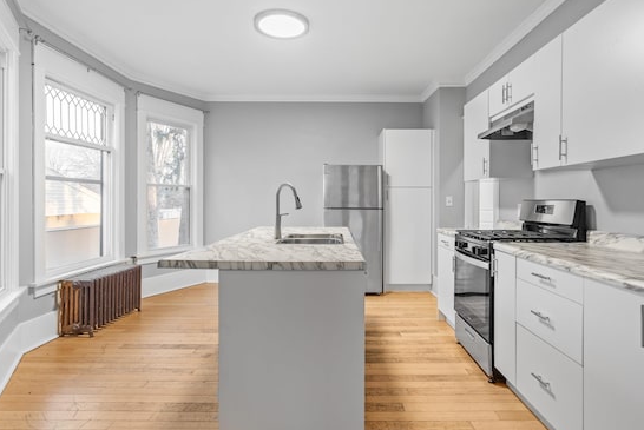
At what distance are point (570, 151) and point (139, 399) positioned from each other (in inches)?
113

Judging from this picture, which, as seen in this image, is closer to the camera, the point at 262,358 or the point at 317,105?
the point at 262,358

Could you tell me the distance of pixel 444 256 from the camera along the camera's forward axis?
334 cm

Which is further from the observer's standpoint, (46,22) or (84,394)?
(46,22)

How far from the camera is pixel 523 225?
297 centimetres

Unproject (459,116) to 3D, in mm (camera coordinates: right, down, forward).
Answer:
(1672, -1205, 4385)

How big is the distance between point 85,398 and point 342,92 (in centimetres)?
413

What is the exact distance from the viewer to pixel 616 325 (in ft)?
4.33

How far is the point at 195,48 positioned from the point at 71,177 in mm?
1700

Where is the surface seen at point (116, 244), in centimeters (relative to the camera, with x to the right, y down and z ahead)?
(-222, 31, 418)

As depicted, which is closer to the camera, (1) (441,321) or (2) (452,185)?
(1) (441,321)

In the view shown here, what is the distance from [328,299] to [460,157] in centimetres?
355

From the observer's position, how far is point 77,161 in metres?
3.73

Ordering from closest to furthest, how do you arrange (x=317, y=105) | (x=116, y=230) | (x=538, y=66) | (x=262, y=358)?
(x=262, y=358), (x=538, y=66), (x=116, y=230), (x=317, y=105)

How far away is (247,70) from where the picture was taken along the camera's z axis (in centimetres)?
416

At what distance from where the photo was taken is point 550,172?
9.01ft

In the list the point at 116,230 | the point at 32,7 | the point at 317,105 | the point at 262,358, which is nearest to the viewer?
the point at 262,358

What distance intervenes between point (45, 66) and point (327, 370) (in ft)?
11.1

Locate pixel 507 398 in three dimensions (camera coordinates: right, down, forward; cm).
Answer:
(109, 108, 217)

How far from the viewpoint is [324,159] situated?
524 centimetres

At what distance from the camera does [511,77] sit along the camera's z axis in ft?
8.92

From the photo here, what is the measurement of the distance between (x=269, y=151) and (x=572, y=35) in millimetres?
3935

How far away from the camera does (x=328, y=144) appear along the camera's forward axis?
521 cm
